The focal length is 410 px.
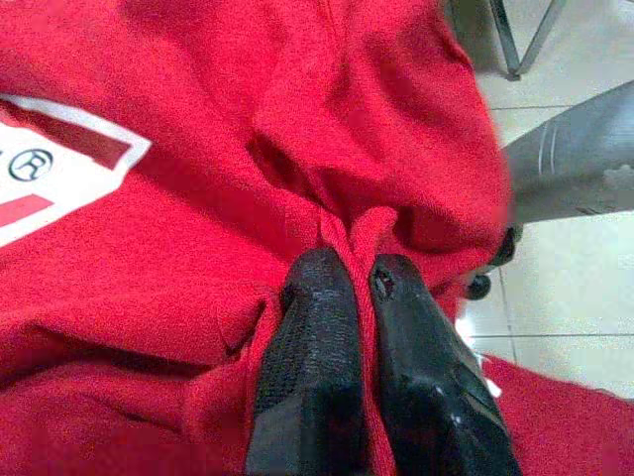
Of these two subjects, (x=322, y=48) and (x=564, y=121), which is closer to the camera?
(x=322, y=48)

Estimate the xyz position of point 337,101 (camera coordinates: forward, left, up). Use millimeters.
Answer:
(102, -4, 36)

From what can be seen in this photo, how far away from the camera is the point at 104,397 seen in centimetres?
9.0

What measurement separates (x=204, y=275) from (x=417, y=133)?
64 millimetres

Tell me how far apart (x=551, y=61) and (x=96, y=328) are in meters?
1.117

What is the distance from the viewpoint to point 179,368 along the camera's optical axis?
93mm

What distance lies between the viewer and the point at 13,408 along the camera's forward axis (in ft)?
0.283

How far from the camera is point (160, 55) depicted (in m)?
0.106

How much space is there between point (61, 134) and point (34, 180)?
17mm

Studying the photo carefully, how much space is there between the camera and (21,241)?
11.3 cm

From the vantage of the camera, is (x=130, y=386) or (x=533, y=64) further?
(x=533, y=64)

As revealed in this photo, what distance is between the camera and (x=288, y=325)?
6.7cm

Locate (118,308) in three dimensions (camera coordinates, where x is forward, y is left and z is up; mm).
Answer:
(85, 43, -15)

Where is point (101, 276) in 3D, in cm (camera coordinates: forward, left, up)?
(10.2, 5.6, -0.9)

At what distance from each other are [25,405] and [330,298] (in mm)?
73

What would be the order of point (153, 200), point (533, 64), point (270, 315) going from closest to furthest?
point (270, 315)
point (153, 200)
point (533, 64)

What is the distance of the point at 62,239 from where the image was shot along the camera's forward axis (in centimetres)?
11.3

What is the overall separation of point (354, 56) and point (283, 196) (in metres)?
0.040

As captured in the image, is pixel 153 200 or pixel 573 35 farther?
pixel 573 35

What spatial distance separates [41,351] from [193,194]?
0.170ft

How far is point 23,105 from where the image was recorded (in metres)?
0.127

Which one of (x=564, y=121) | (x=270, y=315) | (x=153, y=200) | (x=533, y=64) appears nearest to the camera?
(x=270, y=315)

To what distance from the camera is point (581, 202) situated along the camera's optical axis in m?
0.345
